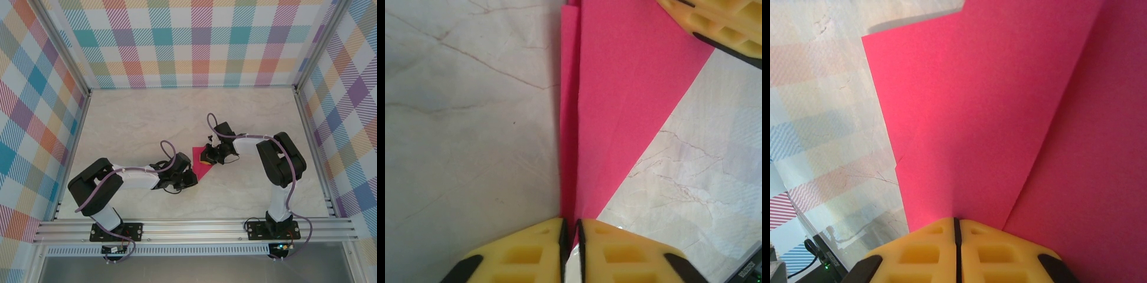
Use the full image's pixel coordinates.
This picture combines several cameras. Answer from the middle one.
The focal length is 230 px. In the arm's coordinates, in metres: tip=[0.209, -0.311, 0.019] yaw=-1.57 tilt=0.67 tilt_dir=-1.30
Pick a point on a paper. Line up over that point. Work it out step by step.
Paper: pixel (621, 93)
Going straight down, the gripper lands at: (570, 228)
Gap right in the image ≈ 0.025 m
Gap up in the image ≈ 0.052 m
Image right, in the arm's axes = (cos(yaw), sin(yaw)) = (cos(-1.57), sin(-1.57)) = (0.001, -1.000)
Image up, in the arm's axes = (-sin(yaw), cos(yaw)) = (1.000, 0.001)
Move = gap right * image right + gap up * image up = 0.025 * (0.001, -1.000) + 0.052 * (1.000, 0.001) = (0.052, -0.025) m
New position = tip + move = (0.209, -0.311) + (0.052, -0.025) = (0.261, -0.336) m
Length of the move = sqrt(0.052^2 + (-0.025)^2) = 0.058 m
Lined up already (within 0.02 m)? 0.058 >= 0.02, so no
